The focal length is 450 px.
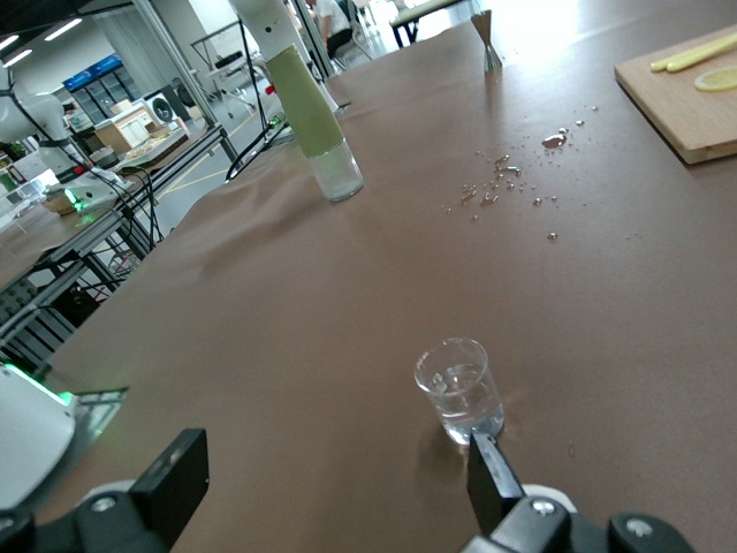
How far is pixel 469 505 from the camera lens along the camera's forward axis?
272 mm

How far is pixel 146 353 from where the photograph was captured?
58.7 cm

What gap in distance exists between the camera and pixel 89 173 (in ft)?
5.11

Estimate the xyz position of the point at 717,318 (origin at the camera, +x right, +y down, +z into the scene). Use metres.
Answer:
(0.238, 0.028, 0.304)

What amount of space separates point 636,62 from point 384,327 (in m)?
0.58

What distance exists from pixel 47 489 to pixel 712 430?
0.57 m

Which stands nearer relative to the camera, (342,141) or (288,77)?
(288,77)

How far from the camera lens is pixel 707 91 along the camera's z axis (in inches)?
20.18

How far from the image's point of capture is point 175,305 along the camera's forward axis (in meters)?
0.67

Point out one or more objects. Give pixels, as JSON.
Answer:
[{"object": "glass", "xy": [461, 389]}]

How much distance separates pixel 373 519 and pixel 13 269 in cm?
157.8

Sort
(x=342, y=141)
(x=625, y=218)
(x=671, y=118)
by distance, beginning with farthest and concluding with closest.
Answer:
(x=342, y=141) > (x=671, y=118) > (x=625, y=218)

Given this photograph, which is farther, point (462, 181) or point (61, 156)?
point (61, 156)

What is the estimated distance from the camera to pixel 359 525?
28.8 cm

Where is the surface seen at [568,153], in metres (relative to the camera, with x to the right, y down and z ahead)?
(0.250, -0.159, 0.564)

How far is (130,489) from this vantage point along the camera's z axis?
11.4 centimetres

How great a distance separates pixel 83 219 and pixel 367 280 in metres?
1.44

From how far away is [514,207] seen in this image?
1.689 feet
